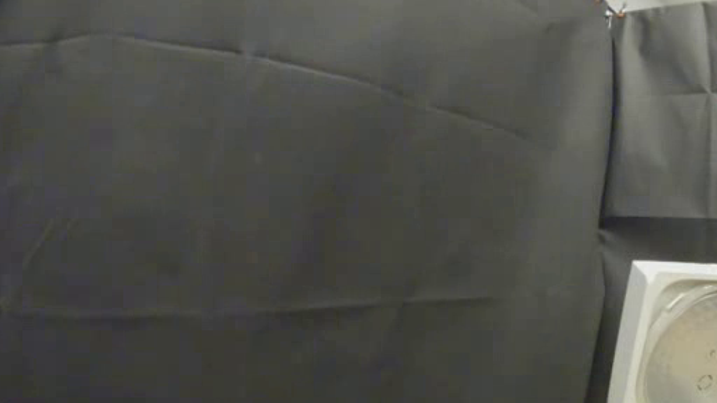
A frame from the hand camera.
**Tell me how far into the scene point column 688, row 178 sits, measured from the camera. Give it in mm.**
~894 millimetres

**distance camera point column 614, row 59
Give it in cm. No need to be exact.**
~125 centimetres

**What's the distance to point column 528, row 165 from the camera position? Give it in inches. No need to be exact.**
~39 inches

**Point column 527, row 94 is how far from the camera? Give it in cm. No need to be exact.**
~102 centimetres

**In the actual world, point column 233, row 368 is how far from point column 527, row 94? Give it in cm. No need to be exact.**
~91 centimetres

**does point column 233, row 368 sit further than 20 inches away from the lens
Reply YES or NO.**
YES

